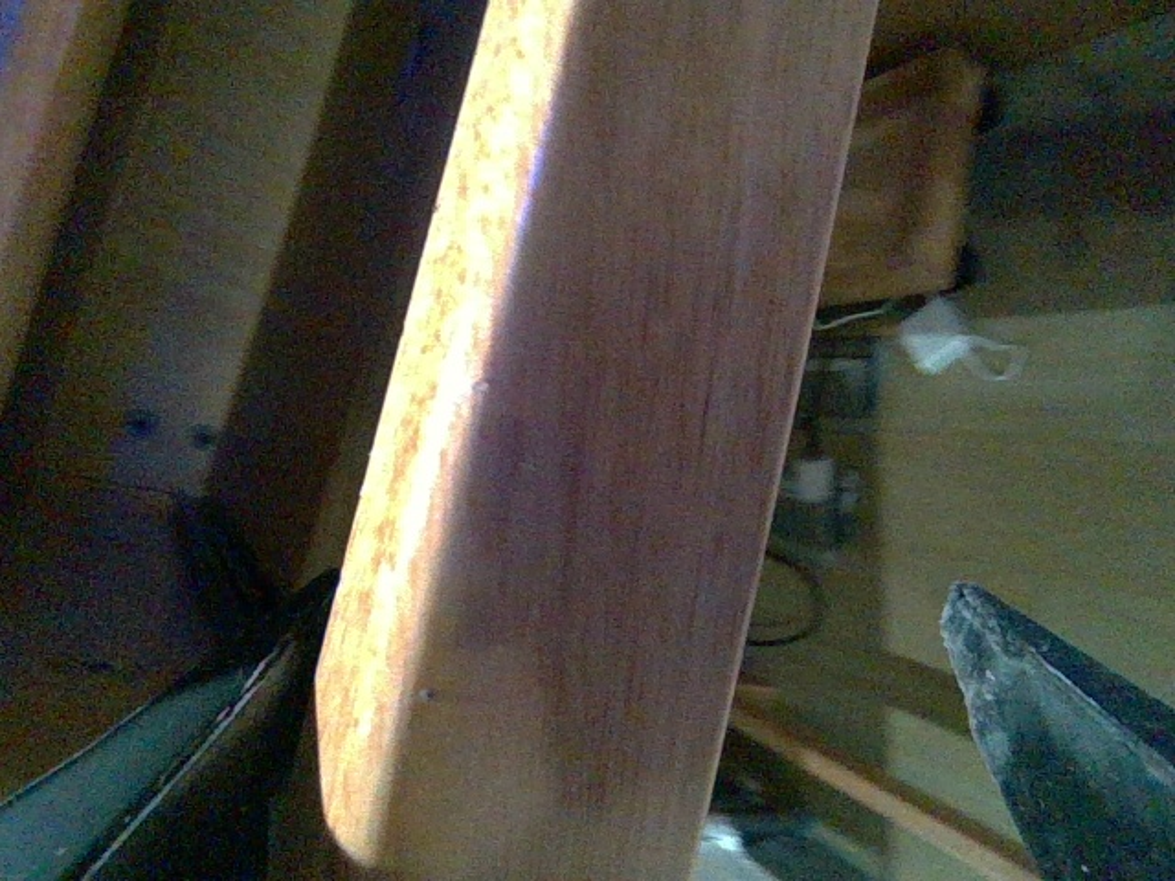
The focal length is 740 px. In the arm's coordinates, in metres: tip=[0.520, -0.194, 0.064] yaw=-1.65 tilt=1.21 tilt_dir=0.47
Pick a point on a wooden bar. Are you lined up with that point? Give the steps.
Wooden bar: pixel (608, 366)
Where the gripper would land if lowered vertically: (650, 605)
Gap right in the picture ~ 0.027 m (measured in the arm's xy plane; from this camera angle, the point appears left of the landing spot)
Gap up in the picture ~ 0.015 m
Picture right, in the arm's axes = (cos(yaw), sin(yaw)) = (cos(-1.65), sin(-1.65)) = (-0.079, -0.997)
Picture up, in the arm's axes = (-sin(yaw), cos(yaw)) = (0.997, -0.079)
Move = gap right * picture right + gap up * picture up = 0.027 * (-0.079, -0.997) + 0.015 * (0.997, -0.079) = (0.013, -0.028) m
New position = tip + move = (0.520, -0.194) + (0.013, -0.028) = (0.533, -0.222) m
Length of the move = sqrt(0.013**2 + (-0.028)**2) = 0.031 m
Lined up (within 0.02 m)? 0.031 >= 0.02, so no
